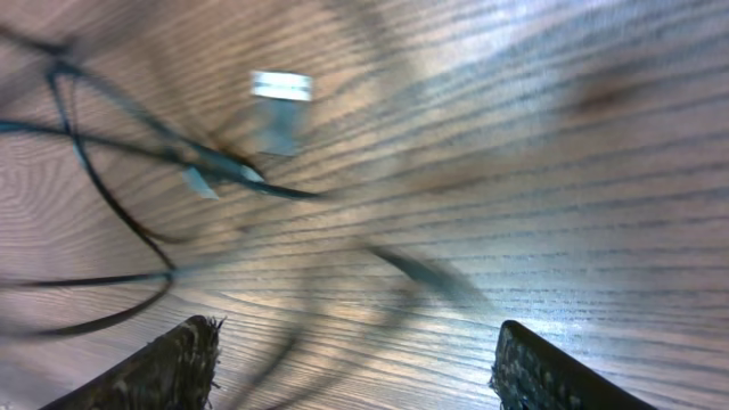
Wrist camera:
Estimate the camera's range to pixel (169, 379). Tell me briefly.
=> Roughly 7.1 cm.
Where along the depth axis is pixel (611, 153), counting from the camera? Tell me briefly.
=> That's 13.0 cm.
Check: pixel (553, 198) nearer than 7.3 cm to camera?
=> nope
How long would a straight line from pixel (553, 198) to pixel (508, 314) be? Tell me briefly.
=> Around 5.8 cm.
How far does pixel (508, 314) lie from the point of view of this shot? Tell me briefly.
=> I'd estimate 16.8 cm.
Depth to pixel (76, 81), please. Tell me briefly.
=> Estimated at 26.7 cm.
